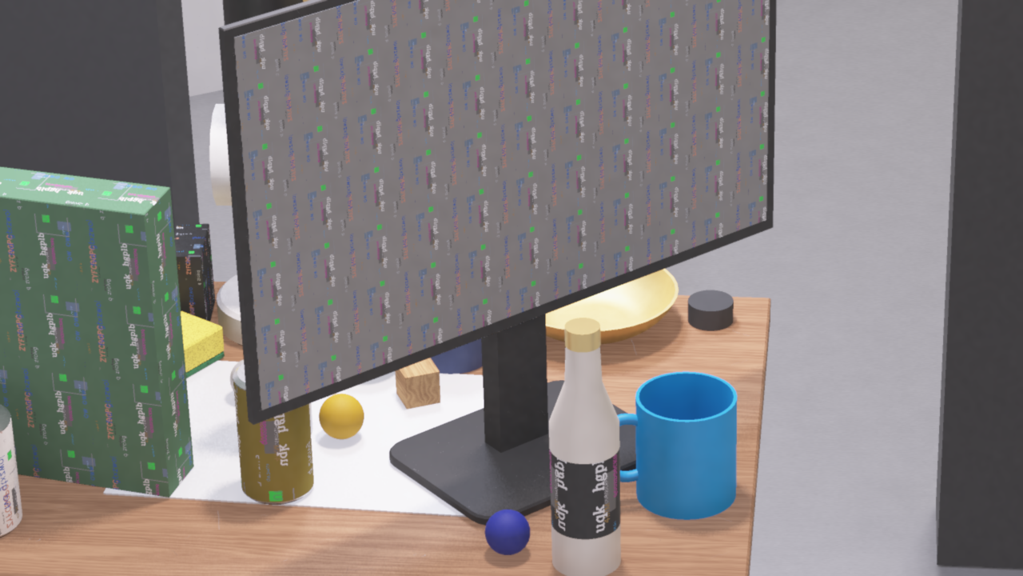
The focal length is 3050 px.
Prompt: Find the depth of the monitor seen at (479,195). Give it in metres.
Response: 2.65

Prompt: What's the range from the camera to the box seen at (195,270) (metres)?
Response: 3.01

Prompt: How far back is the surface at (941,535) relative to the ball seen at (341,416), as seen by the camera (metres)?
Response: 1.26

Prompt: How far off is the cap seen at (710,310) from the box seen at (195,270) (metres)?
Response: 0.51

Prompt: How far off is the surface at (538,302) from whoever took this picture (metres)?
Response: 2.74

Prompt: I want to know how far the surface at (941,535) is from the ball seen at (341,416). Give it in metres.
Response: 1.48

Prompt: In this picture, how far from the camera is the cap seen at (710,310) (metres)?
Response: 3.01

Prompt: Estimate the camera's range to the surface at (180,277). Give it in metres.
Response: 3.01

